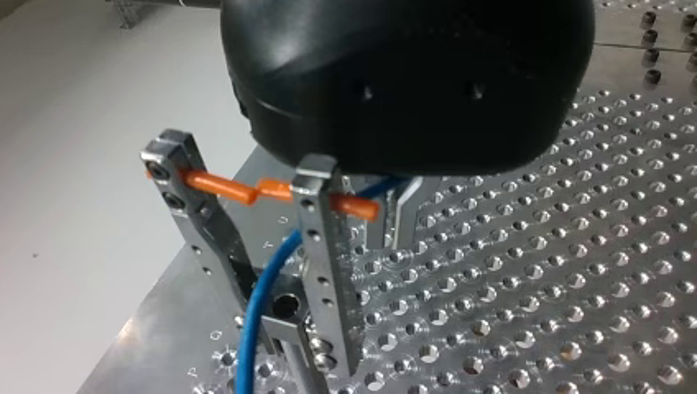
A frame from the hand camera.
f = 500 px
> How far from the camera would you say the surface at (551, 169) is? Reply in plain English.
The range from the camera to the surface at (551, 169) is 31.7 centimetres.
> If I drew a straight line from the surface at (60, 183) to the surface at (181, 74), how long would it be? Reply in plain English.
The surface at (181, 74) lies at a distance from the surface at (60, 183) of about 57.0 centimetres.
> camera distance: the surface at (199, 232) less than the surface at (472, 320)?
Yes.
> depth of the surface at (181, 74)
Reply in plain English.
The photo places the surface at (181, 74) at a depth of 180.5 centimetres.
